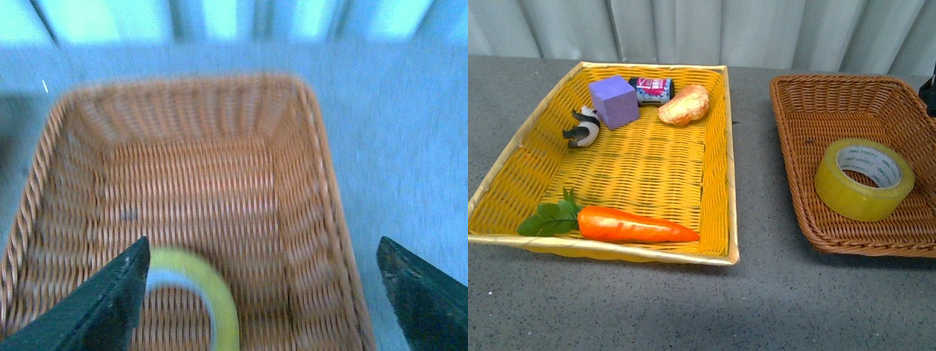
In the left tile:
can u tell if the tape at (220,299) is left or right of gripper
left
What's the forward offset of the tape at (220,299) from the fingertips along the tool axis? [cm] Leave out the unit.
4.7
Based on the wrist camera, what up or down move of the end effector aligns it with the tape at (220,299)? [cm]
9.1 down
